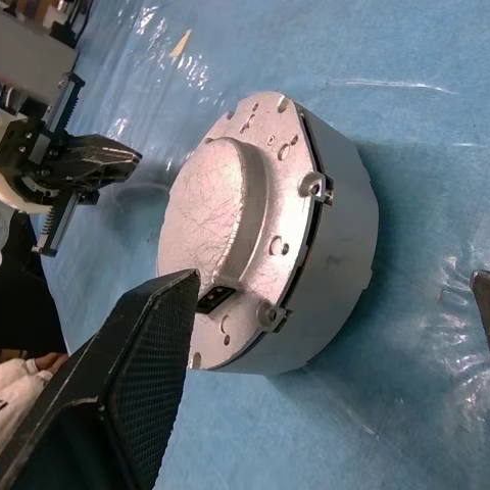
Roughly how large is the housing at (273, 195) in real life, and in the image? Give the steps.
Physical size ≈ 8.6 cm
Opposite edges: (251, 373), (286, 96)
Size in the image = √((286 - 251)² + (373 - 96)²) = 279 px
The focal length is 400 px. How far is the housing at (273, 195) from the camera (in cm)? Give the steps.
Distance from the camera = focal length × physical size / size in the image = 400 × 8.6 / 279 = 12.3 cm
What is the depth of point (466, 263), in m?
0.112
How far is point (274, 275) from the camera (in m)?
0.106
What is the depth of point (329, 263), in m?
0.110
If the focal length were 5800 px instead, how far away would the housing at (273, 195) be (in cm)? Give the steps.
Distance from the camera = focal length × physical size / size in the image = 5800 × 8.6 / 279 = 178.8 cm
